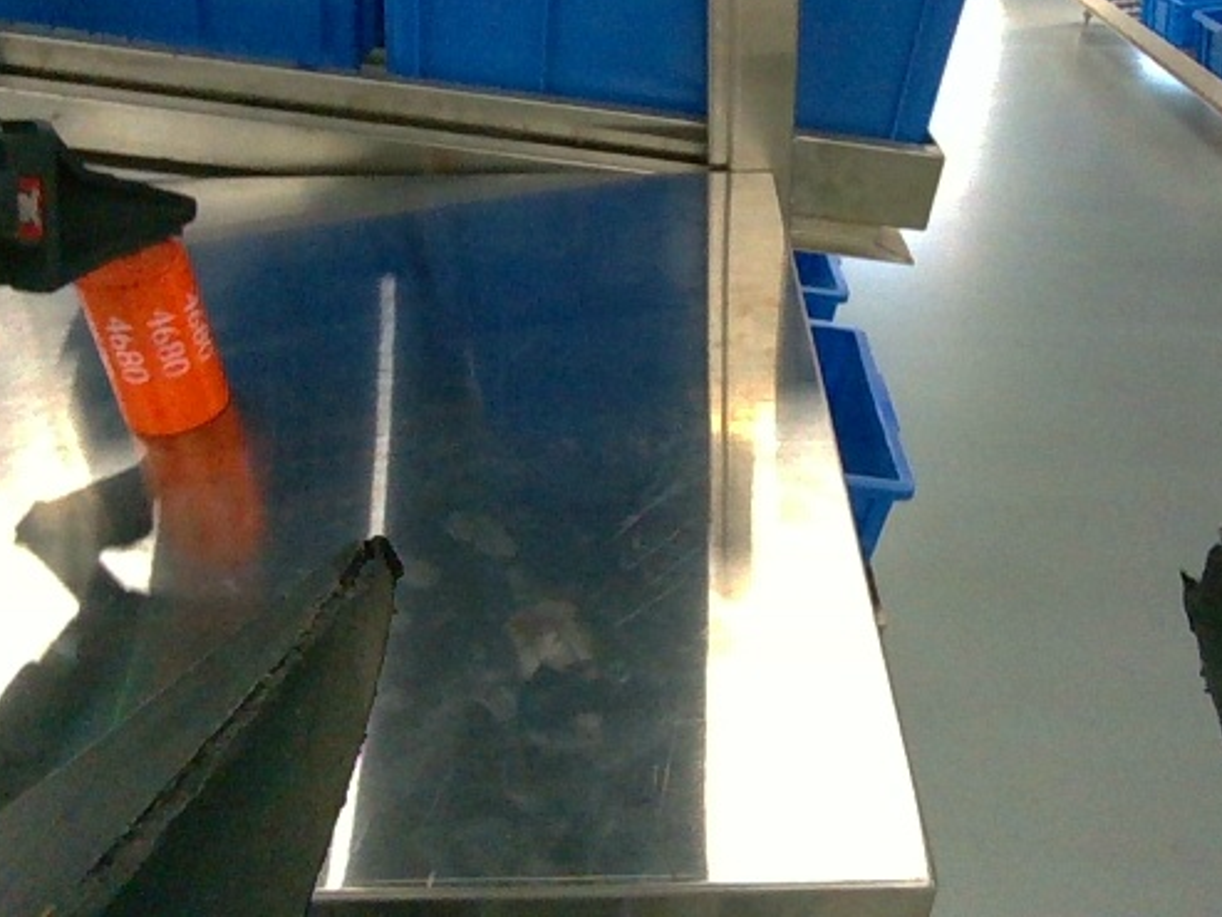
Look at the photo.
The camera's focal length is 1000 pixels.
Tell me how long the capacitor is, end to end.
~89 mm
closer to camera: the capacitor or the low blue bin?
the capacitor
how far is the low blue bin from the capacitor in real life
~892 mm
